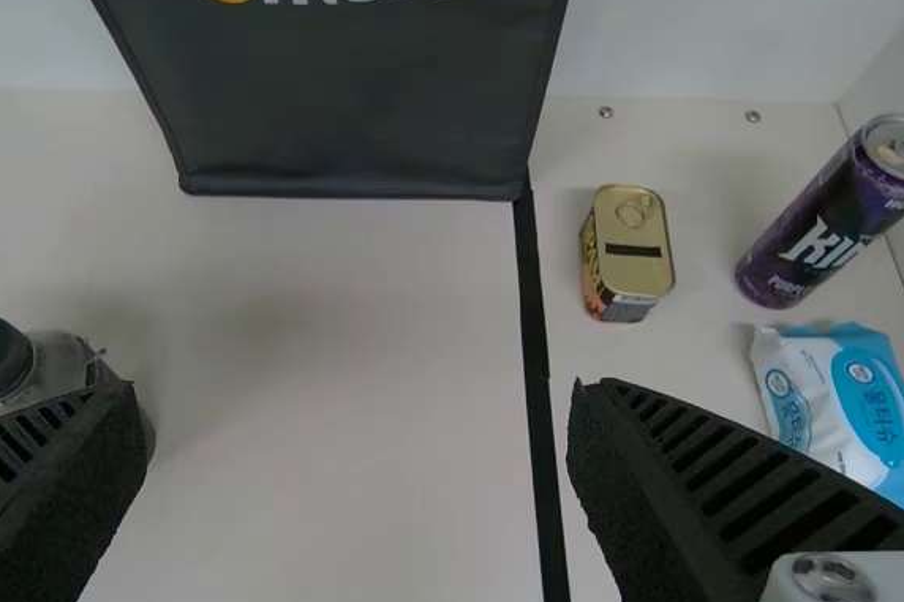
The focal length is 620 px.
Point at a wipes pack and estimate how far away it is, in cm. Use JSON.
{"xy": [830, 383], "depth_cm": 41.6}
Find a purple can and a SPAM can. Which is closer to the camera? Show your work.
Purple can: pixel (854, 199), depth ~ 38.8 cm
SPAM can: pixel (626, 240), depth ~ 46.9 cm
Compare the depths: 38.8 < 46.9
Closer: purple can
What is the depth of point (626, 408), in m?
0.10
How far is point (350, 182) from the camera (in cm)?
52.5
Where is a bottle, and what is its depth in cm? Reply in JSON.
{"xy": [5, 370], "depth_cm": 29.1}
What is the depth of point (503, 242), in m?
0.52
